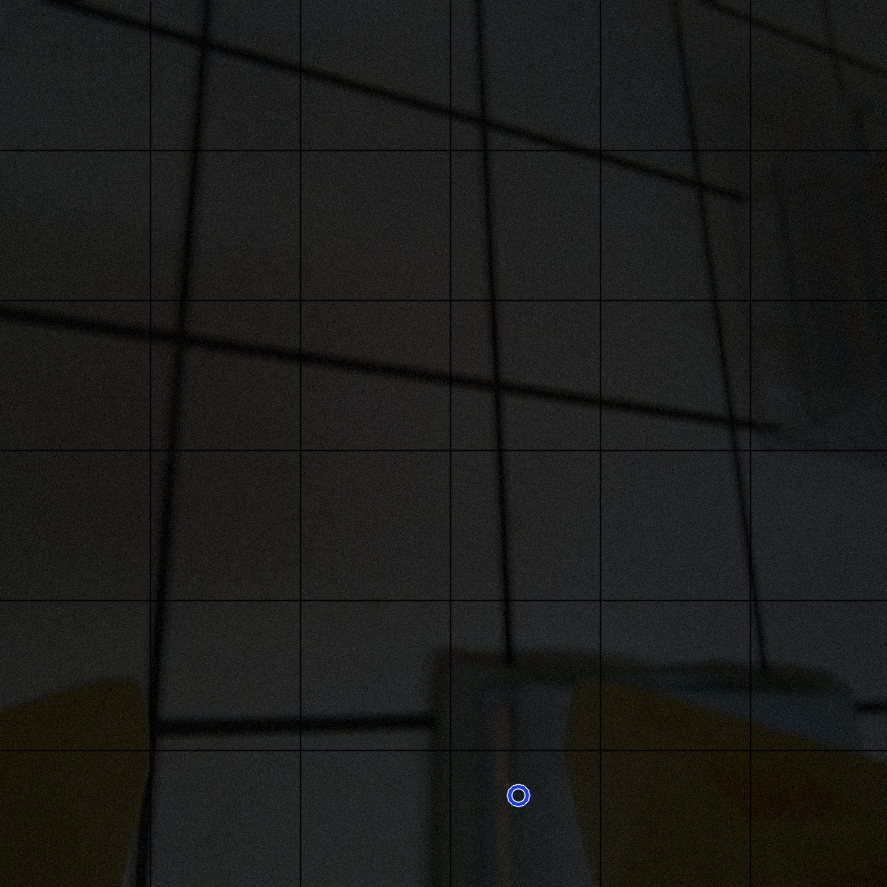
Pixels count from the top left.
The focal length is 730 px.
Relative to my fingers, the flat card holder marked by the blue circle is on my right.
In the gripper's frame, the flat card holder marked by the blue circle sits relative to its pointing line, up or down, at 10.1 centimeters down.
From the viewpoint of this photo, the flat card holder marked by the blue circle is 19.8 centimeters away.
